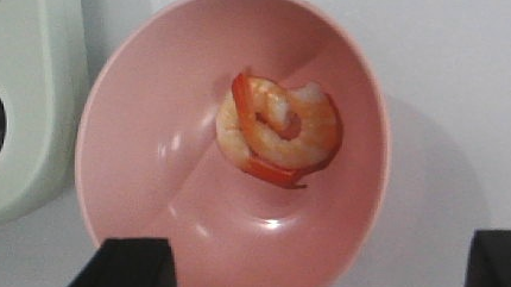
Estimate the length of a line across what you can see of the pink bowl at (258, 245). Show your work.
Physical size ≈ 13.2 cm
Opposite edges: (120, 47), (354, 258)
Apparent size = √((354 - 120)² + (258 - 47)²) = 315 px
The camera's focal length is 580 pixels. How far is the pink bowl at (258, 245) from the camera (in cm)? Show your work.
Distance = focal length · physical size / apparent size = 580 · 13.2 / 315 = 24.3 cm
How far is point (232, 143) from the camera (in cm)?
28.0
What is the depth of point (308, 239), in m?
0.26
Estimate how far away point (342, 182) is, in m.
0.26
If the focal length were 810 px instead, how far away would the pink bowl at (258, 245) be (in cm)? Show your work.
Distance = focal length · physical size / apparent size = 810 · 13.2 / 315 = 33.9 cm
